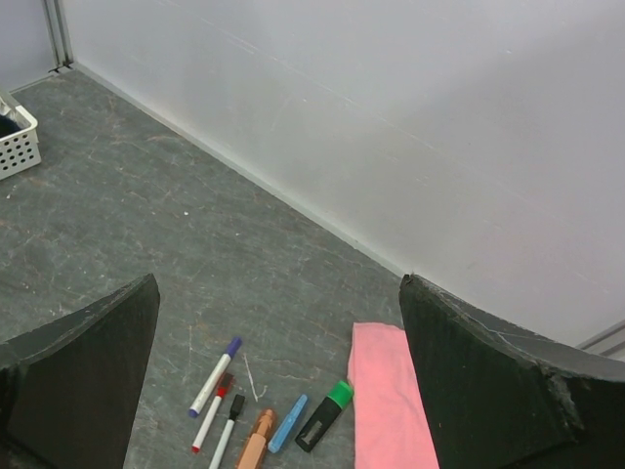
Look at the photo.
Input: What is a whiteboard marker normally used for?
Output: It is normally used for writing or drawing on a whiteboard.
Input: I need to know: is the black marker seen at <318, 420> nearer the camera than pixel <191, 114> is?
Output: yep
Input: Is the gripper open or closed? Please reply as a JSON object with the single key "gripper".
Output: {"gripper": "open"}
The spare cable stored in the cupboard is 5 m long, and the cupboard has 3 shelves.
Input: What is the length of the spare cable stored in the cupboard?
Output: 5 m
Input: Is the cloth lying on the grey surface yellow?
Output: No, the cloth is pink.
